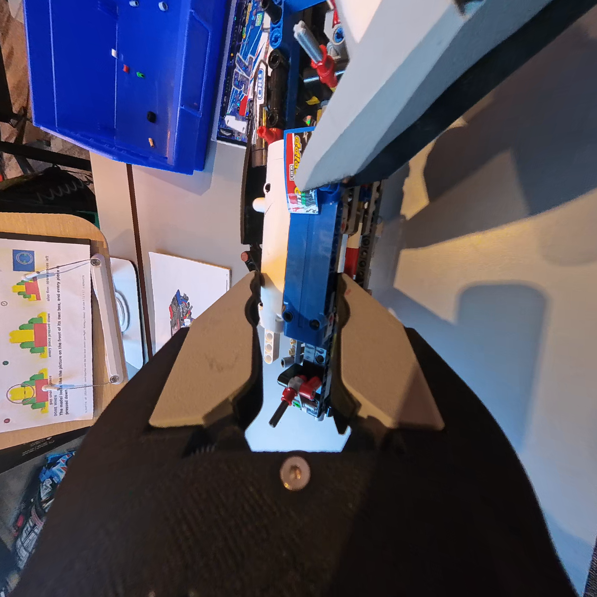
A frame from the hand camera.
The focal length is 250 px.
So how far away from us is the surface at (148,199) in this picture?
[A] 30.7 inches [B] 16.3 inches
[B] 16.3 inches
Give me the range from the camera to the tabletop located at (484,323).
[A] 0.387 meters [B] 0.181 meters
[B] 0.181 meters
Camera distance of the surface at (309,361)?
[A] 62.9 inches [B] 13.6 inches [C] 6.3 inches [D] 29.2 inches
[C] 6.3 inches
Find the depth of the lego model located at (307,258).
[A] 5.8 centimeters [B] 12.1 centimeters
[B] 12.1 centimeters
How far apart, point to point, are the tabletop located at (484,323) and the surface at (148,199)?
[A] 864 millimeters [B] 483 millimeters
[B] 483 millimeters
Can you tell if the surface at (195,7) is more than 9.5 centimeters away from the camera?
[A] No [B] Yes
[B] Yes
